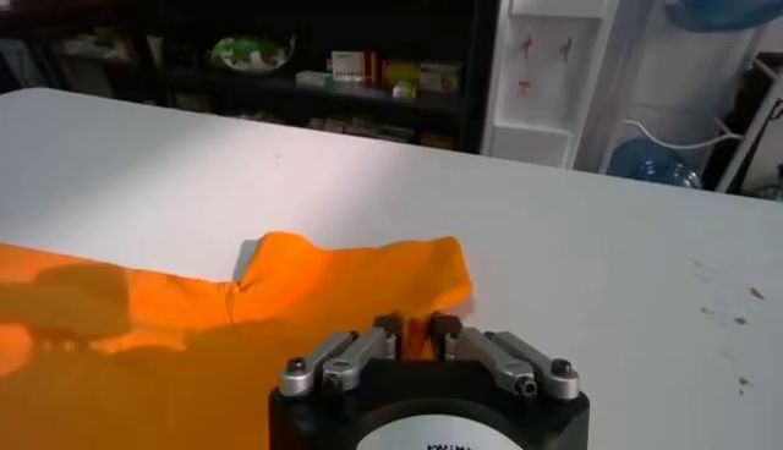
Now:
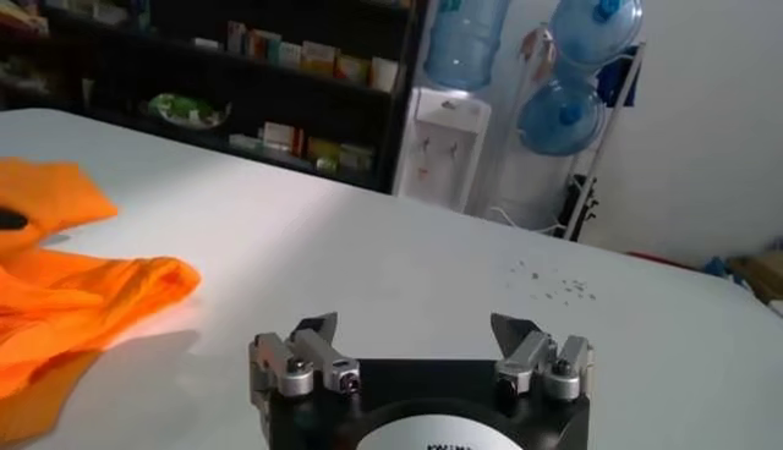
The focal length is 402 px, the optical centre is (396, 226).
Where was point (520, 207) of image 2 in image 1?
[666, 114]
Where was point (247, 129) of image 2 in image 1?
[316, 63]
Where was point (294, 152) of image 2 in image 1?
[367, 82]
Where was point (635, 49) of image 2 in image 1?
out of view
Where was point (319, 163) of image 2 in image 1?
[396, 91]
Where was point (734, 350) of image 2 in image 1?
out of view
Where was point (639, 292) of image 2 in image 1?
out of view
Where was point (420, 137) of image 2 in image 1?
[518, 38]
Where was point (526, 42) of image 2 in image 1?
out of view
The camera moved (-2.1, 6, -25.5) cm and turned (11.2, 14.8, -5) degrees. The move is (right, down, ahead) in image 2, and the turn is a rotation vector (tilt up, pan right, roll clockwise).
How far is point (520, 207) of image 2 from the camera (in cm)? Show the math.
Same point in image 1: (666, 114)
Lens distortion: small
Without the rotation = (666, 114) rotated by (-11.2, -14.8, 5) degrees = (534, 220)
Parallax in x = 534 − 520 = 14 px
Pixels from centre = 534 − 396 = 138 px
Depth = (focal length × move right − pixels from centre × move ahead) ÷ parallax = (402 × (-2.1) − 138 × (-25.5)) ÷ 14 = (-844.2 − (-3519)) ÷ 14 = 2674.8 ÷ 14 = 191.1 cm
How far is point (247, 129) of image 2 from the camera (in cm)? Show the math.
Same point in image 1: (316, 63)
Lens distortion: small
Without the rotation = (316, 63) rotated by (-11.2, -14.8, 5) degrees = (220, 129)
Parallax in x = 220 − 247 = -27 px
Pixels from centre = 220 − 396 = -176 px
Depth = (focal length × move right − pixels from centre × move ahead) ÷ parallax = (402 × (-2.1) − (-176) × (-25.5)) ÷ (-27) = (-844.2 − 4488) ÷ (-27) = -5332.2 ÷ (-27) = 197.5 cm
